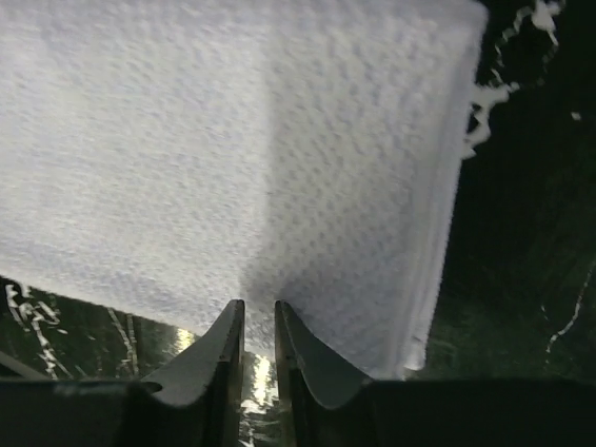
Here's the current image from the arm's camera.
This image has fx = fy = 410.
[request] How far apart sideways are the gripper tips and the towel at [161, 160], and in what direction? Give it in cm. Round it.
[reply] left 3 cm
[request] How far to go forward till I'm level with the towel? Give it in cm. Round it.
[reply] around 4 cm
